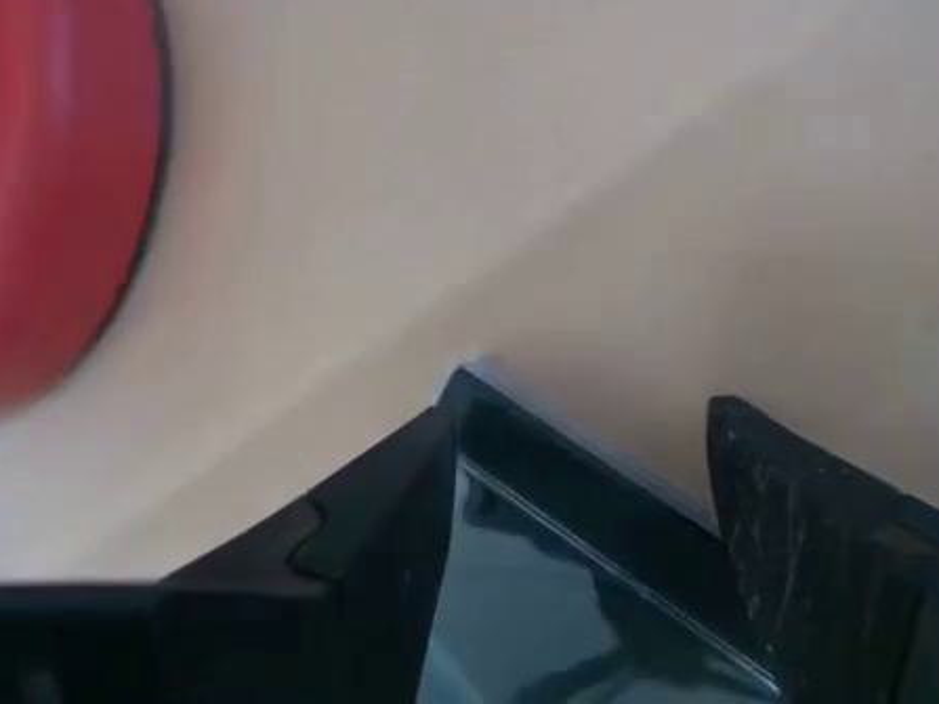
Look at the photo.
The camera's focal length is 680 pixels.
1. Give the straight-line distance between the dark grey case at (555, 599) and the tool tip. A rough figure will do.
~3 cm
